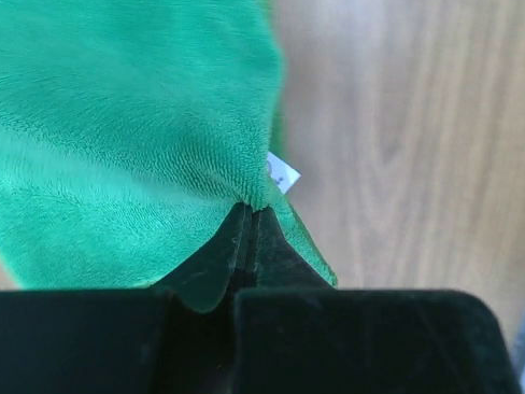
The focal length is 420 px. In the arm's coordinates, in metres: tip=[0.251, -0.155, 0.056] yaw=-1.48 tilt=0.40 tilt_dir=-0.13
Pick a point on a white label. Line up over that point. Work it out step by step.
White label: at (281, 171)
Going straight down, the gripper lands at: (251, 178)
Error right in the image ~ 0.014 m
Error up in the image ~ -0.008 m
Image right, in the arm's axes = (cos(yaw), sin(yaw)) = (cos(-1.48), sin(-1.48)) = (0.091, -0.996)
Image up, in the arm's axes = (-sin(yaw), cos(yaw)) = (0.996, 0.091)
Move = error right * image right + error up * image up = 0.014 * (0.091, -0.996) + (-0.008) * (0.996, 0.091) = (-0.007, -0.015) m
Goal = tip + move = (0.251, -0.155) + (-0.007, -0.015) = (0.244, -0.170) m
Distance to move = sqrt((-0.007)**2 + (-0.015)**2) = 0.017 m
Already lined up (within 0.02 m)? 0.017 < 0.02, so yes
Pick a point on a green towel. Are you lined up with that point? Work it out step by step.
Green towel: at (103, 68)
Going straight down, the gripper lands at: (251, 178)
Error right in the image ~ -0.053 m
Error up in the image ~ 0.043 m
Image right, in the arm's axes = (cos(yaw), sin(yaw)) = (cos(-1.48), sin(-1.48)) = (0.091, -0.996)
Image up, in the arm's axes = (-sin(yaw), cos(yaw)) = (0.996, 0.091)
Move = error right * image right + error up * image up = -0.053 * (0.091, -0.996) + 0.043 * (0.996, 0.091) = (0.038, 0.057) m
Goal = tip + move = (0.251, -0.155) + (0.038, 0.057) = (0.289, -0.098) m
Distance to move = sqrt(0.038**2 + 0.057**2) = 0.069 m
Lined up (within 0.02 m)? 0.069 >= 0.02, so no
